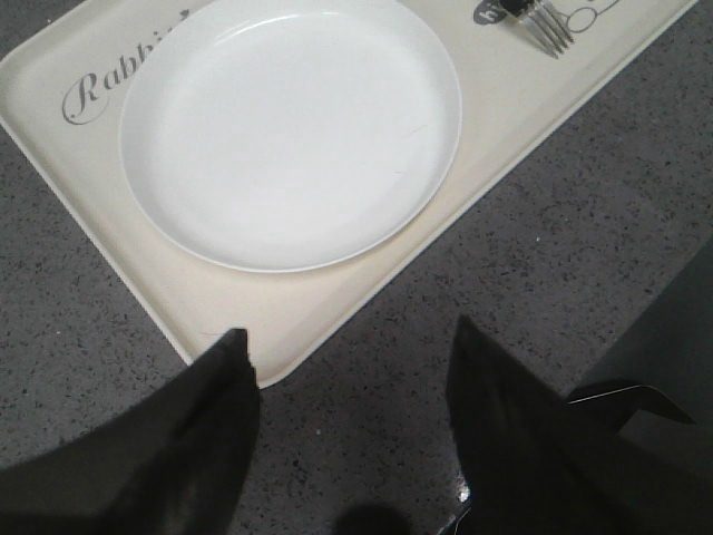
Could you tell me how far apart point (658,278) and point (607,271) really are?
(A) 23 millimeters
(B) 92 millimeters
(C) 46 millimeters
A

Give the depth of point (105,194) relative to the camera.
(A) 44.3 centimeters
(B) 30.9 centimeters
B

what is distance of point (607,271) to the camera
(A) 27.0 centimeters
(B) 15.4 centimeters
A

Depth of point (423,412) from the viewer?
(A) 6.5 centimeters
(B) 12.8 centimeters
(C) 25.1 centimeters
C

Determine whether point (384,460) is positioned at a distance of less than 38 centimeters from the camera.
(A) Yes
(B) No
A

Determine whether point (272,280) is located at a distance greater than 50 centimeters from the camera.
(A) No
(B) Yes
A

